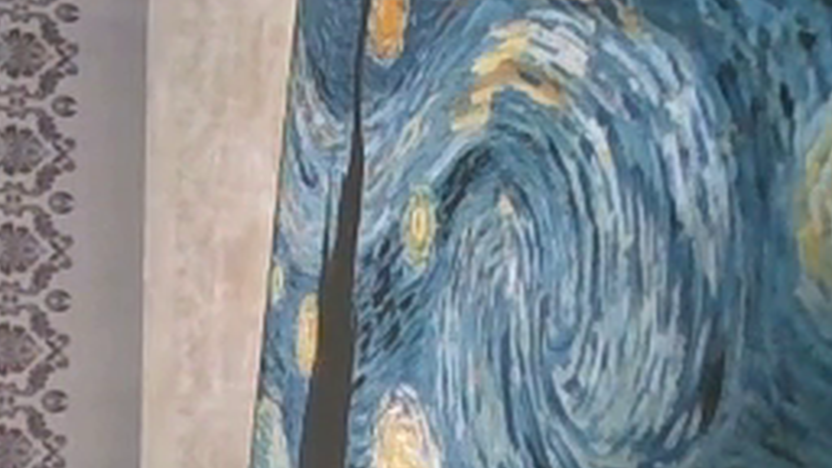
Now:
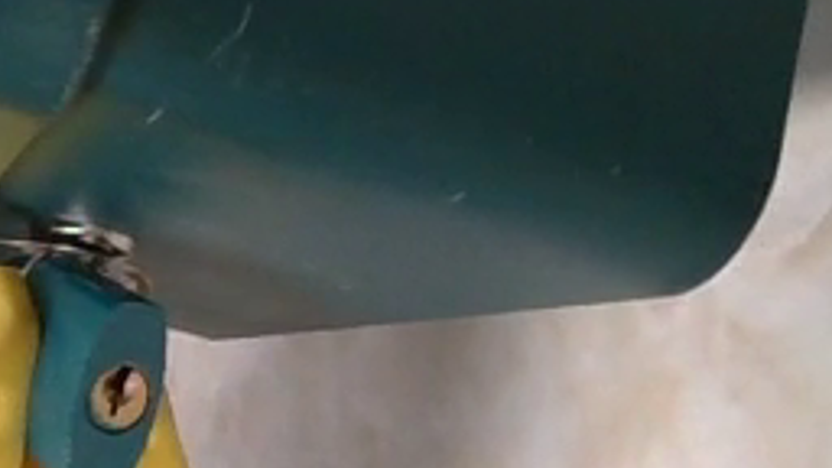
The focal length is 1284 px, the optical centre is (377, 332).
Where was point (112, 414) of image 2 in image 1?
moved
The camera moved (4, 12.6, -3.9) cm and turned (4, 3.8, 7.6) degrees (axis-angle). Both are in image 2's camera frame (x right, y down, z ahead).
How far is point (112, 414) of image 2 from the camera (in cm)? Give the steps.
In image 1: it moved, so can't triangulate
Depth: about 15.5 cm
